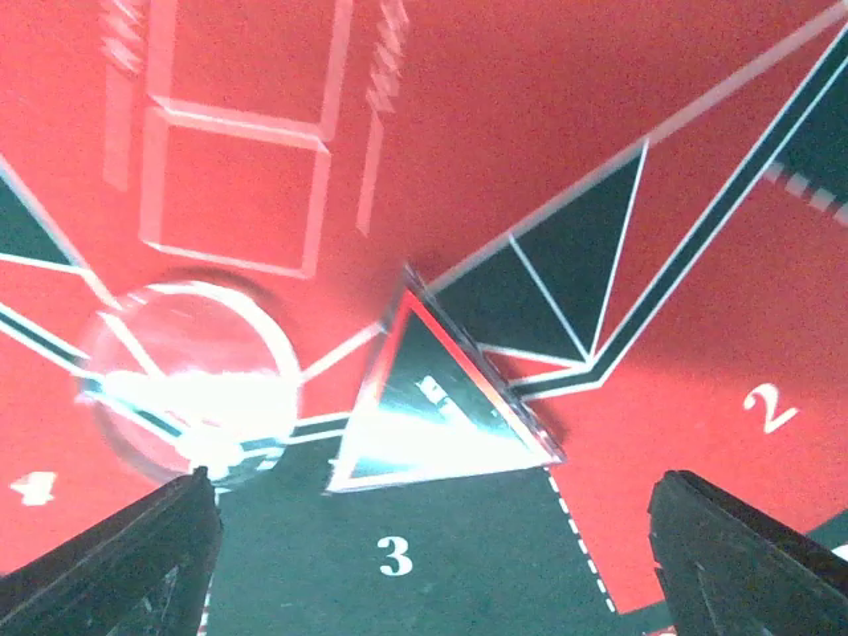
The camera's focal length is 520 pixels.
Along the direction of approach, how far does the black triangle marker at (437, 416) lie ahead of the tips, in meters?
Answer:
The black triangle marker at (437, 416): 0.042 m.
